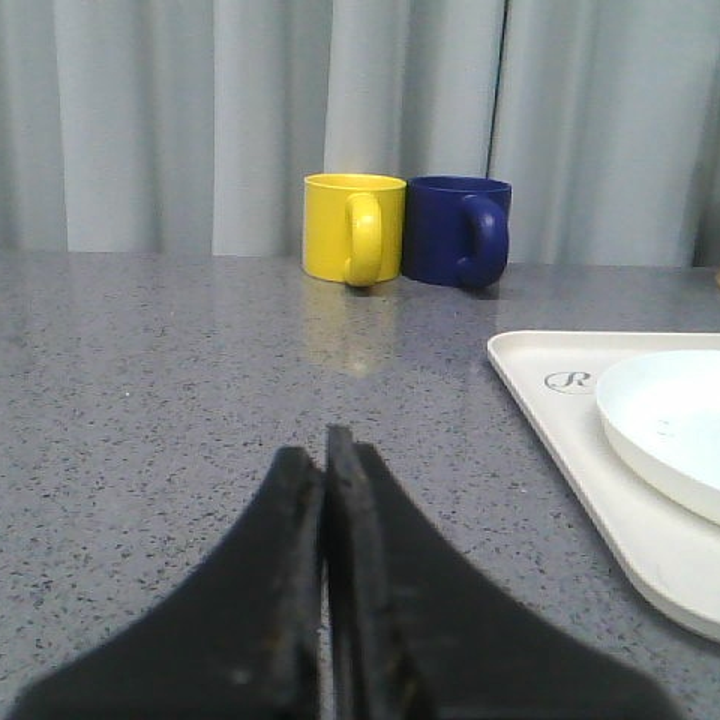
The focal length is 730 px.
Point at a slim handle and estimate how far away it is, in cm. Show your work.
Pixel: (362, 269)
Endpoints: (361, 286), (367, 194)
Apparent span = sqrt((367 - 361)^2 + (286 - 194)^2) = 92 px
True span: about 7.2 cm
Depth = focal length * true span / apparent span = 730 * 7.2 / 92 = 57.1 cm
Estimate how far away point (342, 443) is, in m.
0.119
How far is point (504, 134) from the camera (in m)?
0.661
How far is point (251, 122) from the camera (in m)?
0.662
